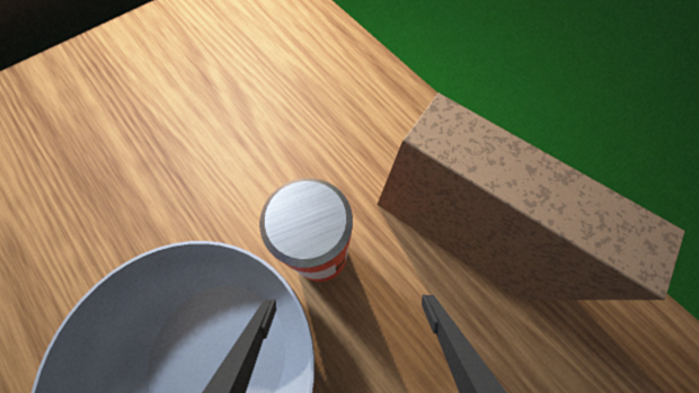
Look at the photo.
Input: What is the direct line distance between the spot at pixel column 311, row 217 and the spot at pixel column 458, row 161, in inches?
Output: 4
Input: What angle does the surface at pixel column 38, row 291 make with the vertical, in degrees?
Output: 90
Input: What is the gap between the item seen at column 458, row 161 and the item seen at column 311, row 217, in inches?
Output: 2
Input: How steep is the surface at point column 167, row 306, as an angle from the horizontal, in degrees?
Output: 42
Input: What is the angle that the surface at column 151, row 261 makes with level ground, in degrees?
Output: 85
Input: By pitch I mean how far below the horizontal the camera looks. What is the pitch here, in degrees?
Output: 69
